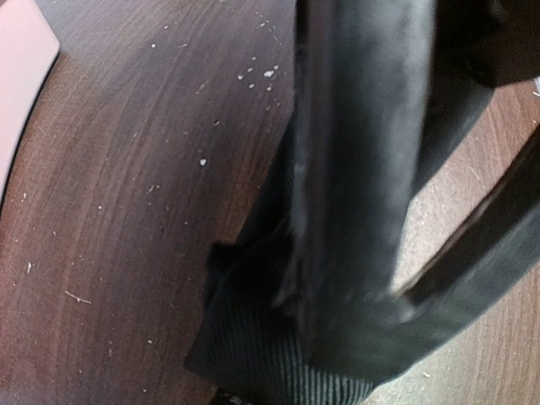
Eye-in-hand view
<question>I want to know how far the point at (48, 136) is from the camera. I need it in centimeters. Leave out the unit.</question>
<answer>14.2</answer>
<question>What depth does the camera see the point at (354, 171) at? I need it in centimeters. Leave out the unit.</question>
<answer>2.6</answer>
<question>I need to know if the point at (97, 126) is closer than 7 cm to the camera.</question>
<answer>No.</answer>
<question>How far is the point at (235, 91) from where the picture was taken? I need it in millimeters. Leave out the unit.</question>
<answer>138</answer>
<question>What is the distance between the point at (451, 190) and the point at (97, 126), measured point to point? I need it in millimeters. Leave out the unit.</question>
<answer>191</answer>
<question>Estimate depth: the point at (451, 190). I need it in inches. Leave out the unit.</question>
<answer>4.5</answer>
